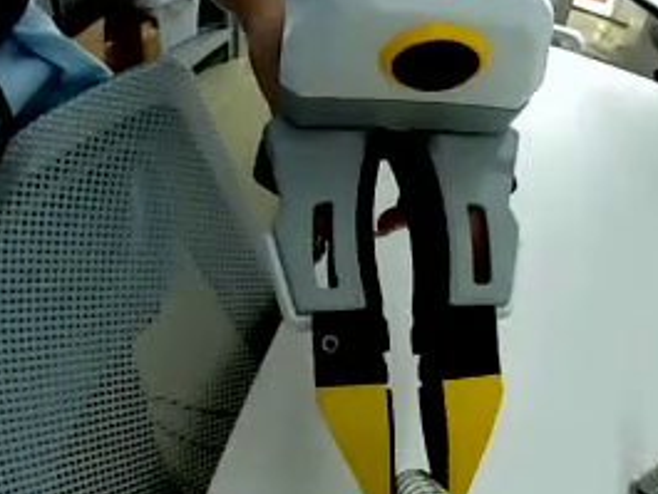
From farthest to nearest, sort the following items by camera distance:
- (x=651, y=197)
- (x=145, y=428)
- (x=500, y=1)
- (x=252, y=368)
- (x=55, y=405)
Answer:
(x=651, y=197) > (x=252, y=368) > (x=145, y=428) > (x=55, y=405) > (x=500, y=1)

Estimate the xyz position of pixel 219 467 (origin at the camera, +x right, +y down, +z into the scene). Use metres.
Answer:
(-0.057, 0.106, 0.239)

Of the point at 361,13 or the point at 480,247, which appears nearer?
the point at 361,13

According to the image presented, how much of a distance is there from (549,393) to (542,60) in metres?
0.211

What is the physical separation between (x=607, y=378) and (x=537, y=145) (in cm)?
25.5

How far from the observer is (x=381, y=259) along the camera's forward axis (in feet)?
1.124

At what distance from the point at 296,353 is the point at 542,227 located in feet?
0.701

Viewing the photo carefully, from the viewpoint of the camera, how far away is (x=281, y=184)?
164 millimetres

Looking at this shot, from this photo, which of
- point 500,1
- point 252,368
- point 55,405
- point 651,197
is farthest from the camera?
point 651,197

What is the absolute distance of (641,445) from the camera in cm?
24.5

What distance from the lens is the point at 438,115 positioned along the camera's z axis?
155 mm

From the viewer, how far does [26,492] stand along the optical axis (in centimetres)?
19.3

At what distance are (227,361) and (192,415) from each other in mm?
41

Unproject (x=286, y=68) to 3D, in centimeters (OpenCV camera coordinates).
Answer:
(-1.3, -4.9, 14.1)

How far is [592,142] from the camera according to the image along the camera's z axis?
18.81 inches

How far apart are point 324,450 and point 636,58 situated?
3.113 m

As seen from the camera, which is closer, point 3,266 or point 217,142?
point 3,266

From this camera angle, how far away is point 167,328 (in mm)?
283

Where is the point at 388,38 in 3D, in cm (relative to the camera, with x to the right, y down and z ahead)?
(1.3, -5.0, 11.9)

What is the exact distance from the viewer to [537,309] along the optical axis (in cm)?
31.8

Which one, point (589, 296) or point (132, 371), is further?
point (589, 296)

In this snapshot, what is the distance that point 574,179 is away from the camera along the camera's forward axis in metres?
0.425

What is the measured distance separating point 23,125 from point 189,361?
15.8cm
